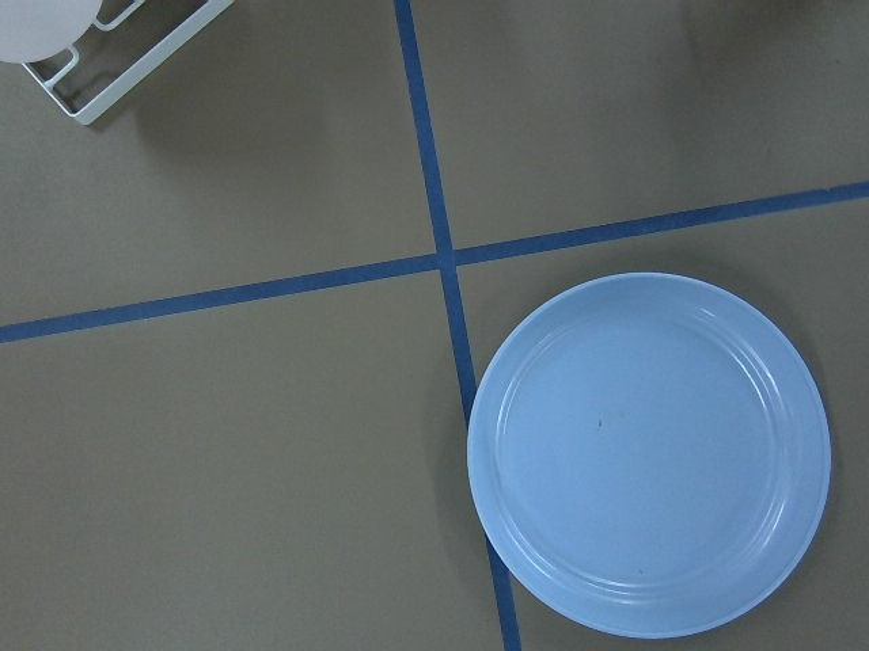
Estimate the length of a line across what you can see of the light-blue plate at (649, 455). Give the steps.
Real span ~ 21.2 cm
Edges: (467, 456), (831, 456)
Span in pixels = 831 - 467 = 364 px
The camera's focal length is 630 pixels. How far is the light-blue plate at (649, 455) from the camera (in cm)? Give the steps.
Distance from the camera = focal length * real span / span in pixels = 630 * 21.2 / 364 = 36.7 cm
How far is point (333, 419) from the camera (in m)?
0.383
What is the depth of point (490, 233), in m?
0.388
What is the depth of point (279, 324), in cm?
38.6
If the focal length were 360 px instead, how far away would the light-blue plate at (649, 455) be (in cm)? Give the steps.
Distance from the camera = focal length * real span / span in pixels = 360 * 21.2 / 364 = 21.0 cm
